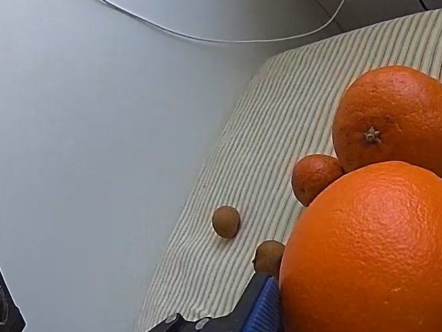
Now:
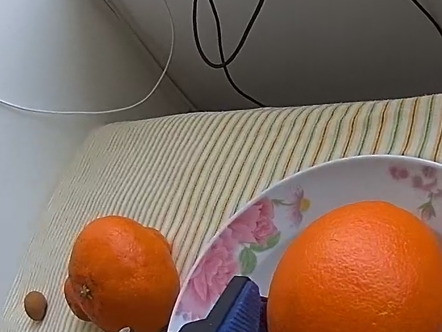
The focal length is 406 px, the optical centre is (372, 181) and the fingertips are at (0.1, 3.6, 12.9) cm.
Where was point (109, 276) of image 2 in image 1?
[408, 110]
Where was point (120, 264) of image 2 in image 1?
[418, 98]
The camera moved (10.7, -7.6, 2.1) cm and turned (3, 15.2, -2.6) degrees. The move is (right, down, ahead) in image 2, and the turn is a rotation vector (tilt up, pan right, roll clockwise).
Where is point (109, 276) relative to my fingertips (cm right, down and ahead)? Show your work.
In image 1: (408, 110)
Lens distortion: too large to triangulate
Estimated depth ~ 18.0 cm
Right of the camera ~ -14.1 cm
Down from the camera ~ 5.1 cm
From the fingertips = (right, down, depth) - fingertips = (-14.1, 5.1, 18.0) - (0.1, 3.6, 12.9) = (-14.2, 1.5, 5.1) cm
Between the fingers? no
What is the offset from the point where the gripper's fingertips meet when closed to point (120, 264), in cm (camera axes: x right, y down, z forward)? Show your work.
In image 1: (418, 98)
Lens distortion: too large to triangulate
Estimated depth ~ 18.4 cm
Right of the camera ~ -13.6 cm
Down from the camera ~ 4.5 cm
From the fingertips = (right, down, depth) - fingertips = (-13.6, 4.5, 18.4) - (0.1, 3.6, 12.9) = (-13.7, 0.9, 5.5) cm
Between the fingers? no
